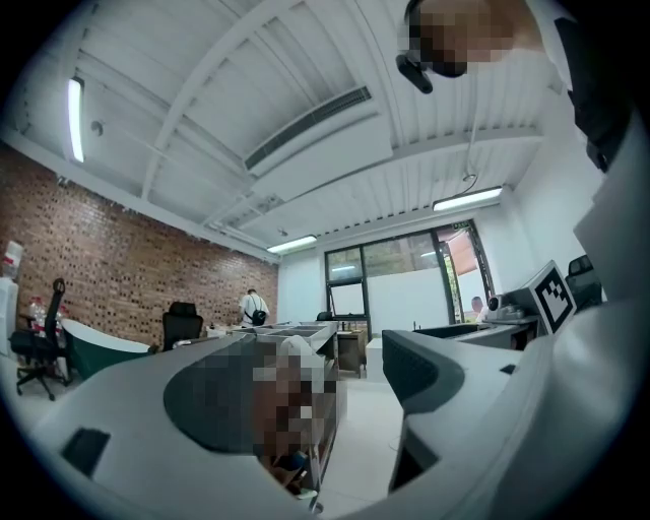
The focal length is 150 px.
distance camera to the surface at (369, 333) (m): 3.06
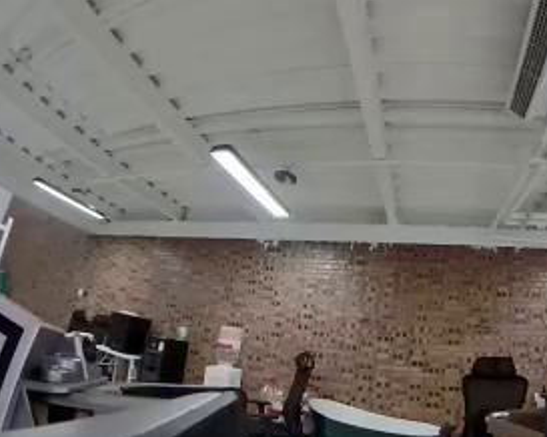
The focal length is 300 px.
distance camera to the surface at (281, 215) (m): 3.32
